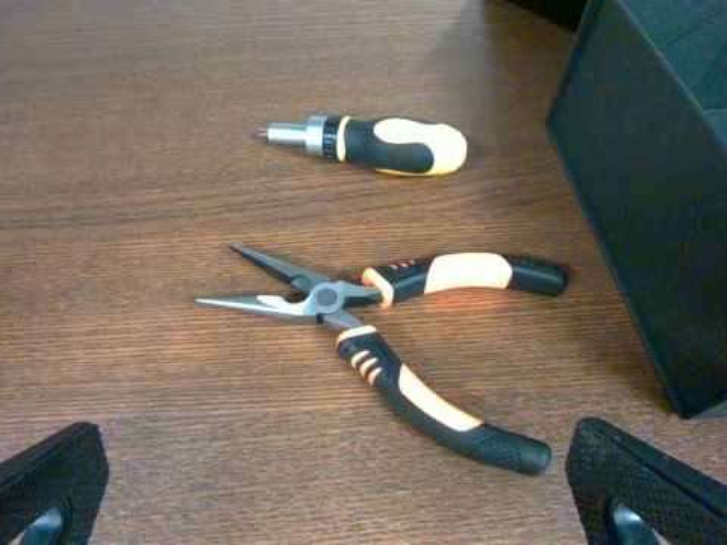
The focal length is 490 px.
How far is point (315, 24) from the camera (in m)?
0.36
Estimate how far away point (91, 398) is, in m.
0.21
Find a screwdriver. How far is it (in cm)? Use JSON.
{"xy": [408, 146], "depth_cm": 25.1}
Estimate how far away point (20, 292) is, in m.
0.24
